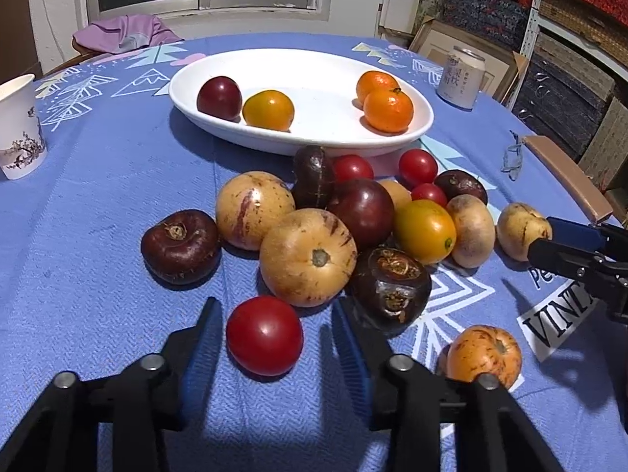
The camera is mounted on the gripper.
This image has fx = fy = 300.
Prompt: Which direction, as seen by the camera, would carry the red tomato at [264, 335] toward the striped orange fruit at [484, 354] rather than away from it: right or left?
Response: right

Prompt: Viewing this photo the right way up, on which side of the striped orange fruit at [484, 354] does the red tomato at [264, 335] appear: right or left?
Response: left

